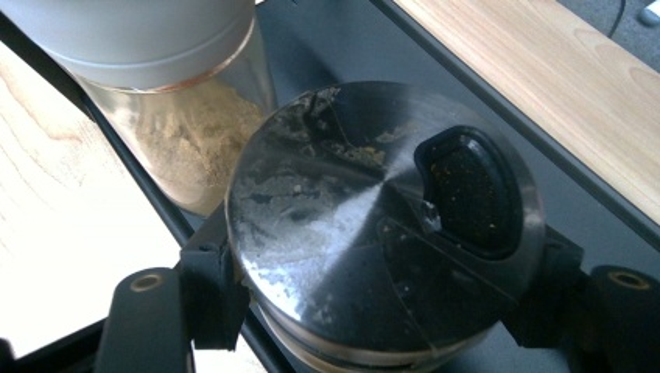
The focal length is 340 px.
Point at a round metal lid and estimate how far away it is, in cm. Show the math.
Location: (386, 216)
Edge pixels: (278, 112), (482, 330)
Apparent size = √((482 − 278)² + (330 − 112)²) = 299 px
True size ≈ 6.2 cm
Depth = focal length × true size ÷ apparent size = 340 × 6.2 ÷ 299 = 7.1 cm
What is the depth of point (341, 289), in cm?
6.1
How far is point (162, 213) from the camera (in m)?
0.19
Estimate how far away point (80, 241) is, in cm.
18.1
